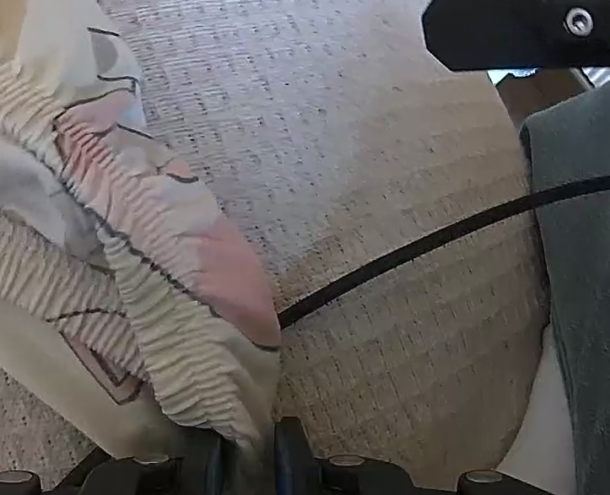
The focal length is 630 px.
Work out how far the surface at (286, 142) is from the camera's viewpoint. In meters, please.
0.179 meters

What depth would a depth sensor at the camera report for the surface at (252, 238), in meters?
0.163 meters

How far does the camera sit from the surface at (450, 4), in meters?
0.123 meters

Distance from the surface at (450, 4) to the surface at (167, 110), in meters?
0.081 meters

Could you work out the distance between the surface at (268, 156) and the surface at (543, 434), in meters?
0.123 meters

Are the camera and the surface at (167, 110) separated by more than 0.39 meters?
no

Report the depth value at the surface at (595, 467). In meters, please.
0.166 meters

